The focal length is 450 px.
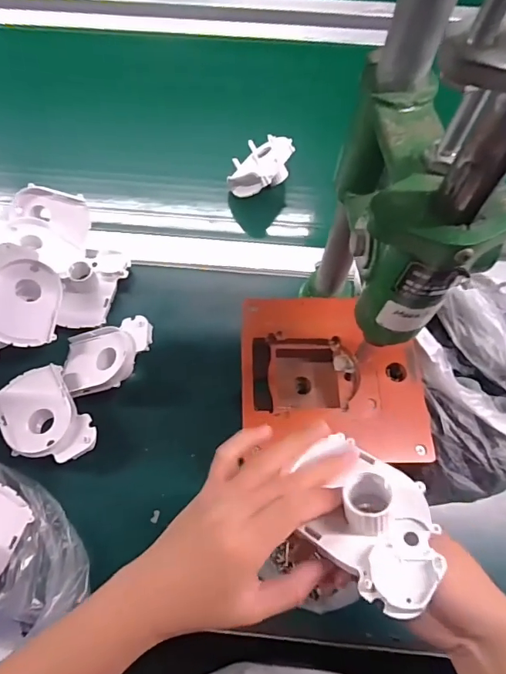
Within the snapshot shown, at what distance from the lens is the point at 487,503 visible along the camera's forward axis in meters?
0.405

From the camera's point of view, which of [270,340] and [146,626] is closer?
[146,626]

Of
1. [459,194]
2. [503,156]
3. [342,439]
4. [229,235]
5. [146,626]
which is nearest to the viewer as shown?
[503,156]

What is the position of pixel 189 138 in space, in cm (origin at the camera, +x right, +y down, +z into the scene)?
(-24.9, -77.0, 174.2)

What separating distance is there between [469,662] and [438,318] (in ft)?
0.996

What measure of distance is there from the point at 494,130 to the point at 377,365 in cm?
24.1

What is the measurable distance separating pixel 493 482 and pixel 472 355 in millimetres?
125

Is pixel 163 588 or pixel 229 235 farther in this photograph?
pixel 229 235

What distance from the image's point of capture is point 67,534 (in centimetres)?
36.9

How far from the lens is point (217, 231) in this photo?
1.910 ft

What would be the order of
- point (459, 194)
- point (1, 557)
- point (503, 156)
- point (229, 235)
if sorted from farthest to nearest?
1. point (229, 235)
2. point (1, 557)
3. point (459, 194)
4. point (503, 156)

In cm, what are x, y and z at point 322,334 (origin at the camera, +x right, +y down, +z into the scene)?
(6.2, -0.2, 40.5)

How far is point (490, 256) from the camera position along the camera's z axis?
0.837 feet

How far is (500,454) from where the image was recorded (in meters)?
0.391

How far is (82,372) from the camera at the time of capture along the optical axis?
431 mm

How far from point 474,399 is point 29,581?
16.11 inches

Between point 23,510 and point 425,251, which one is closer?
point 425,251

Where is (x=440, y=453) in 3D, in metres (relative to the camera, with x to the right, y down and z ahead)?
(0.162, 0.100, 0.390)

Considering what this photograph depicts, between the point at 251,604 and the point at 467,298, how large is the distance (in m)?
0.359

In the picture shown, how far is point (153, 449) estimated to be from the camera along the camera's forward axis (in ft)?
1.355

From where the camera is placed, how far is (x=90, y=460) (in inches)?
15.53

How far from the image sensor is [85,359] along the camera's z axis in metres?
0.438

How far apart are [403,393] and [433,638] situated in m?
0.173
